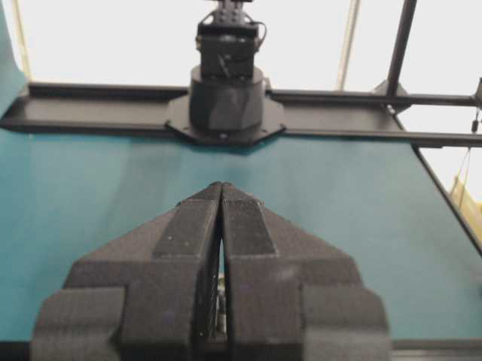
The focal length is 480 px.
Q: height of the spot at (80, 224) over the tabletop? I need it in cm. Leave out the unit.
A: 0.0
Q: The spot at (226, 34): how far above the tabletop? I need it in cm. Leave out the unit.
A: 18.0
